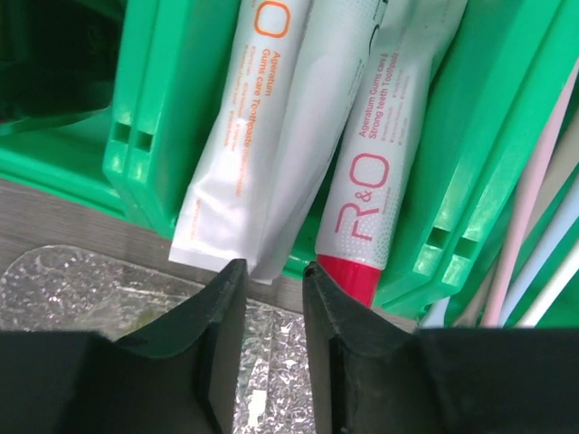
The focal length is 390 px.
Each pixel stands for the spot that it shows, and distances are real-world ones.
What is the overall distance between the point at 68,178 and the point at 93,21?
0.073 m

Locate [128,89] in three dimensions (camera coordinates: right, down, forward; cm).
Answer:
(-5.7, -4.6, 13.8)

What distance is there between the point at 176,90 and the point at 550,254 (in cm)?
17.4

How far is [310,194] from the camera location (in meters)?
0.165

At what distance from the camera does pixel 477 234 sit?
5.34 inches

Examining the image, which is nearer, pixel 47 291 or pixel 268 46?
pixel 268 46

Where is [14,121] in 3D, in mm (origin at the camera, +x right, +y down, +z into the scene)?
(-97, -34, 134)

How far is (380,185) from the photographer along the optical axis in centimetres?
15.8

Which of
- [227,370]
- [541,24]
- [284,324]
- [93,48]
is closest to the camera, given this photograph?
[227,370]

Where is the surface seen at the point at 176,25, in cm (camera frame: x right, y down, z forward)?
(-3.8, -6.4, 13.0)

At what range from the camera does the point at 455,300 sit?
0.178 m

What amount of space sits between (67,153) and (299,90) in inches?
5.19

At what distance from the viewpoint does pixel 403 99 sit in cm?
16.3

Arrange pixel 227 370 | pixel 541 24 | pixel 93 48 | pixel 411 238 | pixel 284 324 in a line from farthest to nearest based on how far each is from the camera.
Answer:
pixel 284 324, pixel 93 48, pixel 411 238, pixel 541 24, pixel 227 370

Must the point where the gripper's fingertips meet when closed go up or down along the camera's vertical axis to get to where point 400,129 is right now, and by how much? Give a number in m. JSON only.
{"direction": "up", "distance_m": 0.055}

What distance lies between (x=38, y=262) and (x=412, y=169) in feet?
0.793

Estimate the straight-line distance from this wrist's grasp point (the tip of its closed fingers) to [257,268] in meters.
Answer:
0.023

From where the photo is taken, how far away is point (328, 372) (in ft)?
0.239

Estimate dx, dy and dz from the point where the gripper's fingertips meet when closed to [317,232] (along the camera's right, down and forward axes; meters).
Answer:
(0.020, -0.012, 0.036)

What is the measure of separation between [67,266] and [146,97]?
0.550 feet

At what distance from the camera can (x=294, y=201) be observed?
0.525ft

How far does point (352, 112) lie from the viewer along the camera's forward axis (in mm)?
168

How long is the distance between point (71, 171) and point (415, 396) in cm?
19.6

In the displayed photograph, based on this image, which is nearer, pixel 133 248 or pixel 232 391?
pixel 232 391

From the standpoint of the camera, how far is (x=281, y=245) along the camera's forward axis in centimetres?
16.9

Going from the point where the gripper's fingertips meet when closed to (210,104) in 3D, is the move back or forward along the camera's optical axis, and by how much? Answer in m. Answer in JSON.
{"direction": "forward", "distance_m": 0.023}

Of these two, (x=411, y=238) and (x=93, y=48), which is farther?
(x=93, y=48)
